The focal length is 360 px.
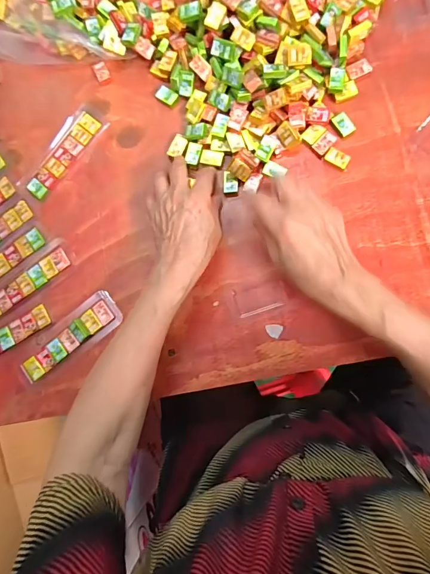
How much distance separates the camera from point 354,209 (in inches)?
15.86

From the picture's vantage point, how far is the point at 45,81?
0.466 metres

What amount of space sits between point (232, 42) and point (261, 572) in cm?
48.6

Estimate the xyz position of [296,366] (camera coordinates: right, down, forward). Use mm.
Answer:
(88, 86, 394)

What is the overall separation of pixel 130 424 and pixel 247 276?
195 mm

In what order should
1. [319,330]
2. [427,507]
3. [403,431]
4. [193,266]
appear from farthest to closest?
1. [403,431]
2. [319,330]
3. [193,266]
4. [427,507]

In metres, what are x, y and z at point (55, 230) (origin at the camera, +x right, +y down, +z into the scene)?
(-0.193, -0.068, 0.441)

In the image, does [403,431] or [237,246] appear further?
[403,431]

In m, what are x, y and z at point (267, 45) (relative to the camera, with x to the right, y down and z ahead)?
(0.058, -0.266, 0.402)

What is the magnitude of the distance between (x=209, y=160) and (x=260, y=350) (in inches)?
8.88

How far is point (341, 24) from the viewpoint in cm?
40.2

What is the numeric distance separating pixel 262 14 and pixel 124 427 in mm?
451

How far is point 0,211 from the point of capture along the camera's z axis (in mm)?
452

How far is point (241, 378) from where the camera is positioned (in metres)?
0.400

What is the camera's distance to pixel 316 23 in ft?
1.328

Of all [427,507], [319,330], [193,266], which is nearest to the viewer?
[427,507]

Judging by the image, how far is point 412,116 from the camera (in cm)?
40.6

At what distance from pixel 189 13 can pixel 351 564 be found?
1.744 feet

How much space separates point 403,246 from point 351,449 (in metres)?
0.234

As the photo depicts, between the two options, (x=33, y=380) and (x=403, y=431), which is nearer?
(x=33, y=380)

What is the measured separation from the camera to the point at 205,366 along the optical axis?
1.327ft

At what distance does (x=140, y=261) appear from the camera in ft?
1.394

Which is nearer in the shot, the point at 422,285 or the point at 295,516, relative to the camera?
the point at 295,516
